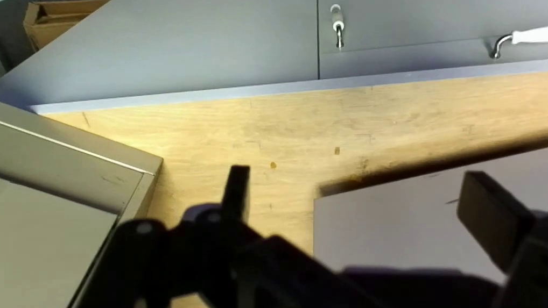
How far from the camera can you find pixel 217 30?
0.793m

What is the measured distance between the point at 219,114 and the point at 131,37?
421mm

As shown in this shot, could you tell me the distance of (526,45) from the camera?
546mm

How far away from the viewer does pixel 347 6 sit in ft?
2.634

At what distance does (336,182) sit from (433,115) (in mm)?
170

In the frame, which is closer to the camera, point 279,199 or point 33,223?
point 33,223

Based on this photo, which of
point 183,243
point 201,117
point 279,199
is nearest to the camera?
point 183,243

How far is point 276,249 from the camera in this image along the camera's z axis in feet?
0.320

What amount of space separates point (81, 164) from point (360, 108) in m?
0.387

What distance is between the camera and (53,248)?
0.421 meters

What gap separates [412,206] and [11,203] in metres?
0.473

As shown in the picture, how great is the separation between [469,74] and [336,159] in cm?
20.5

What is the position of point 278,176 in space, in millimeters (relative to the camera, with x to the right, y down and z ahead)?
(6, 34, 605)

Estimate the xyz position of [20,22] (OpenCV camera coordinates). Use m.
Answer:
(-0.996, -0.519, 1.546)

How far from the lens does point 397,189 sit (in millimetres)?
538

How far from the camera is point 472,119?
20.54 inches

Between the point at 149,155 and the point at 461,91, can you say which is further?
the point at 149,155

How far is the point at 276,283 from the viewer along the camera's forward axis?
86mm

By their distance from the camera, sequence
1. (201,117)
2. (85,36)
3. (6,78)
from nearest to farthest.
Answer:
(201,117) < (6,78) < (85,36)

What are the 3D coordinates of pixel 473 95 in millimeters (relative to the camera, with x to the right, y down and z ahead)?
(254, -74, 501)

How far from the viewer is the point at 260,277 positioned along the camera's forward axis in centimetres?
8.8

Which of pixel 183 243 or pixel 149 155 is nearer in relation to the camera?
pixel 183 243
